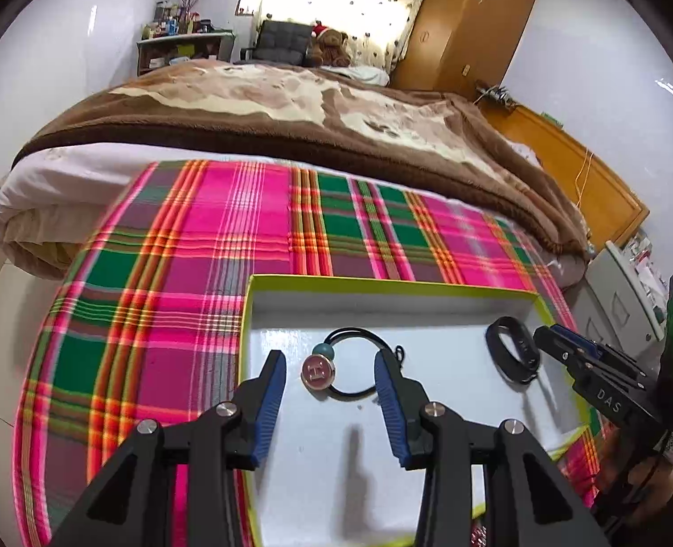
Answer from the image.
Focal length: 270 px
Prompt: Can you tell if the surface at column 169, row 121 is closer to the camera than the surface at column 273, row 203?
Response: No.

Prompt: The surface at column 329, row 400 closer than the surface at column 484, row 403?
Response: Yes.

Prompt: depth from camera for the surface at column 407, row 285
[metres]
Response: 0.184m.

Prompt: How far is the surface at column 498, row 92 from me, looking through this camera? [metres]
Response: 1.335m.

